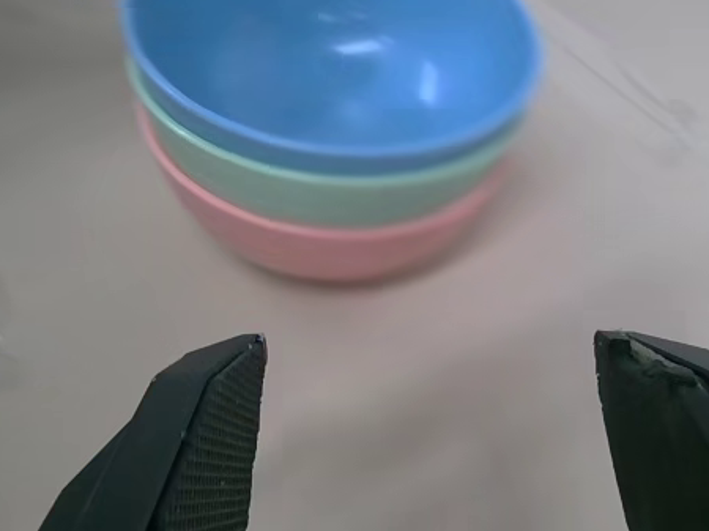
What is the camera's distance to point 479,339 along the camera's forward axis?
0.813ft

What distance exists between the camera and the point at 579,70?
0.381 meters

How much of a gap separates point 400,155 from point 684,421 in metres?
0.131

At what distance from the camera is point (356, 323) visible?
0.811 ft

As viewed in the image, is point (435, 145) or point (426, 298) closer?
point (435, 145)

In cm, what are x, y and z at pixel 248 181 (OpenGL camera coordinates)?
(-3.3, 2.6, -19.5)

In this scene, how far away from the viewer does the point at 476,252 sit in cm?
27.8

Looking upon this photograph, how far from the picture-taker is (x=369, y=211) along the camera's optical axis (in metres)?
0.200

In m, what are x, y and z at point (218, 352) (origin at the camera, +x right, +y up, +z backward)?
(-0.020, -0.013, -0.090)

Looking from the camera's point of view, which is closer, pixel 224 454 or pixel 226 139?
pixel 224 454

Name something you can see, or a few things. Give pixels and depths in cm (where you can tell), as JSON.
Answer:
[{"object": "pale mint-green plastic bowl", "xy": [336, 189], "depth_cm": 19.1}, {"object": "salmon-pink plastic bowl", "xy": [326, 240], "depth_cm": 20.8}, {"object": "light sky-blue plastic bowl", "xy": [336, 43]}]

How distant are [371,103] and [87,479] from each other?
0.242 m

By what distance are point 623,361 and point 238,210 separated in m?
0.144

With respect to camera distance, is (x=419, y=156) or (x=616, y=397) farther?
(x=419, y=156)

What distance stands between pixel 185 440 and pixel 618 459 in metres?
0.062

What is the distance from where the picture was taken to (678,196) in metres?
0.323

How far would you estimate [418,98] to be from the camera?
27.7cm

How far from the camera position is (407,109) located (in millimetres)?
278
